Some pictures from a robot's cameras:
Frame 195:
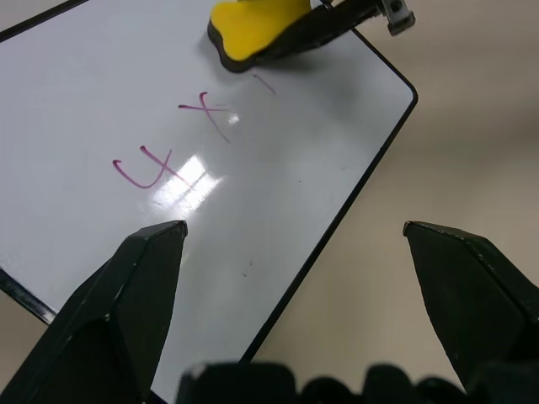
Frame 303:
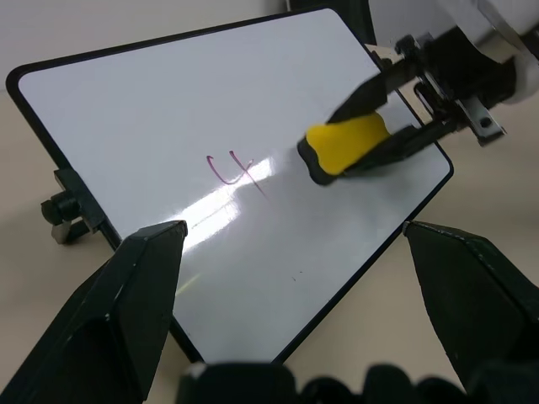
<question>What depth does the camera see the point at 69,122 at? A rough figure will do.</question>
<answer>171 millimeters</answer>
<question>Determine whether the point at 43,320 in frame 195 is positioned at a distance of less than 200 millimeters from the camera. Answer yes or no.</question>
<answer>Yes</answer>
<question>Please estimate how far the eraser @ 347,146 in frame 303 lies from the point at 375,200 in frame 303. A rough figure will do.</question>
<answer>52 millimeters</answer>
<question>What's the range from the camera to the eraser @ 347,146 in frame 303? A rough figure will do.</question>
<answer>226 millimeters</answer>
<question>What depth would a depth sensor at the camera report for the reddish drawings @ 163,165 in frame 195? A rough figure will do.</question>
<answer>177 millimeters</answer>
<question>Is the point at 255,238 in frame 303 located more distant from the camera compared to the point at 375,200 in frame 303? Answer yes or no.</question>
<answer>No</answer>
